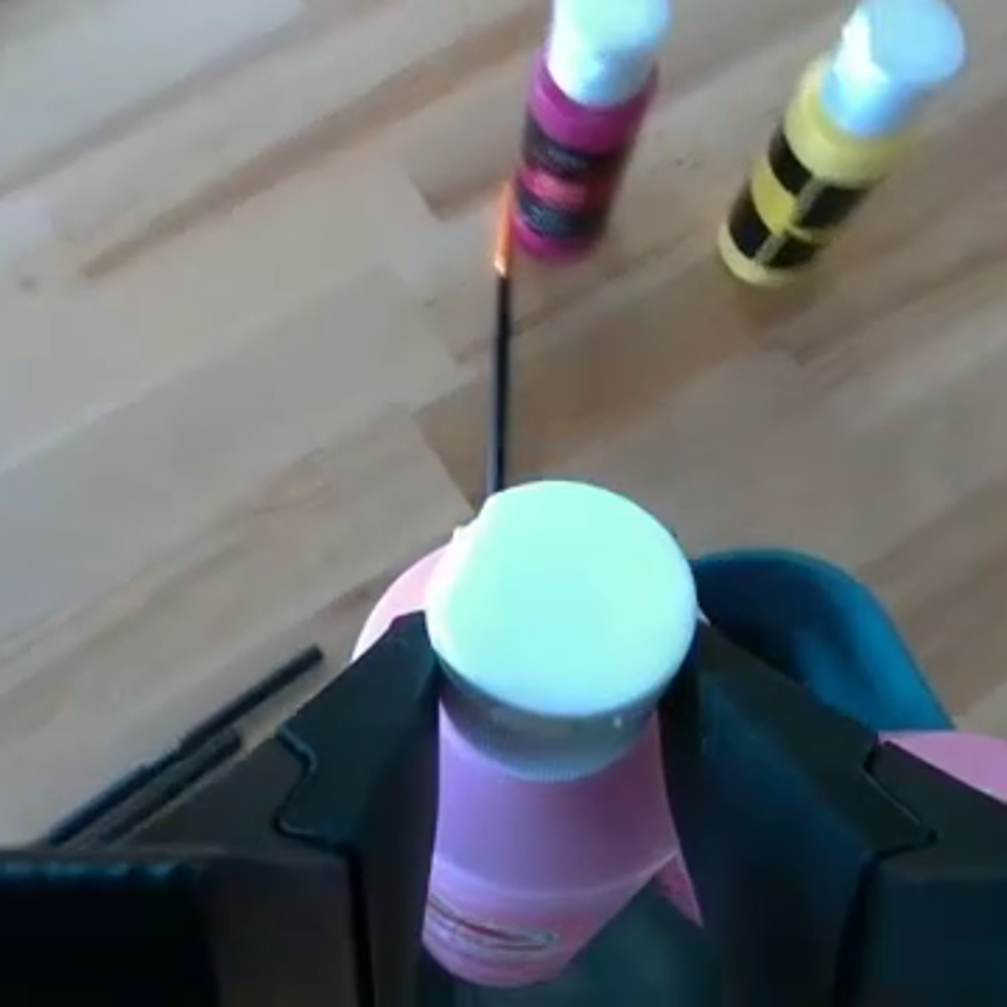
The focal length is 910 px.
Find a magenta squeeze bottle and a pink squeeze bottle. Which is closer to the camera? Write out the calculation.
Magenta squeeze bottle: pixel (572, 124), depth ≈ 24.0 cm
Pink squeeze bottle: pixel (524, 812), depth ≈ 11.1 cm
Compare the depths: 11.1 < 24.0
Closer to the camera: pink squeeze bottle
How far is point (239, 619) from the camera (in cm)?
27.7
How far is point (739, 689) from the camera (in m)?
0.082
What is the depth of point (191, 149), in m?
0.314
